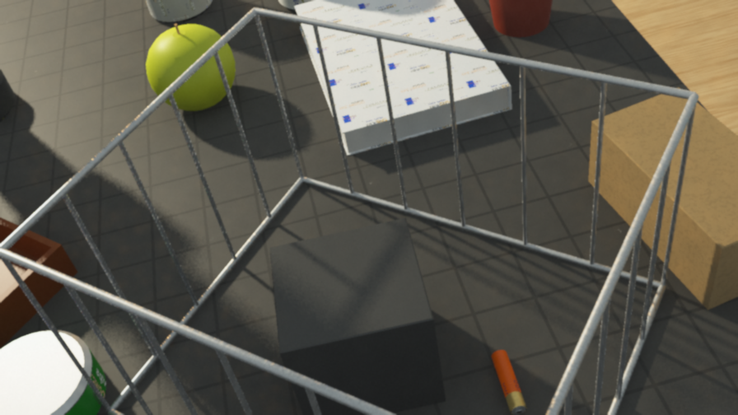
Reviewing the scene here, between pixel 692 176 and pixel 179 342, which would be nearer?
pixel 692 176

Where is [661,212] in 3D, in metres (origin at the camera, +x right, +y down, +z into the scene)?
(0.163, 0.003, 0.459)

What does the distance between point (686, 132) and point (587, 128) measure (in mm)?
231

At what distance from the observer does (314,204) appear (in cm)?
68.8

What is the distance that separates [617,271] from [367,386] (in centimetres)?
19.5

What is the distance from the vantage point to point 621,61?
763 mm

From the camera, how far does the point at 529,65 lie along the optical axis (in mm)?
498

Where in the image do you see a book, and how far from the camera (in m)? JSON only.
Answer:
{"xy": [404, 69], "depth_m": 0.758}

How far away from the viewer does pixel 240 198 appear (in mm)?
706

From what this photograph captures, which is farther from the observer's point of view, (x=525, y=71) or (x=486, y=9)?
(x=486, y=9)

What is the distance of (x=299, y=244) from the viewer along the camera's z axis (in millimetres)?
532

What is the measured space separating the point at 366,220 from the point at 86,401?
0.820ft

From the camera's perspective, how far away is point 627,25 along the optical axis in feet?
2.629

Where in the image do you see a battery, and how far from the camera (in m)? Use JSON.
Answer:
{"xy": [508, 382], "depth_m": 0.530}

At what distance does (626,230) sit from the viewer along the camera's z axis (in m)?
0.618

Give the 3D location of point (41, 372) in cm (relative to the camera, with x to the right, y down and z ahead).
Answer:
(-22.3, 11.2, 56.0)

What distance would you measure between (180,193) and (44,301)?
0.475 feet

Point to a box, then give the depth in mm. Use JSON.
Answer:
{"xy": [702, 193], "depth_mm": 549}

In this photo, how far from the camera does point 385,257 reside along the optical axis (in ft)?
1.686

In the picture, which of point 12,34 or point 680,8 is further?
point 680,8
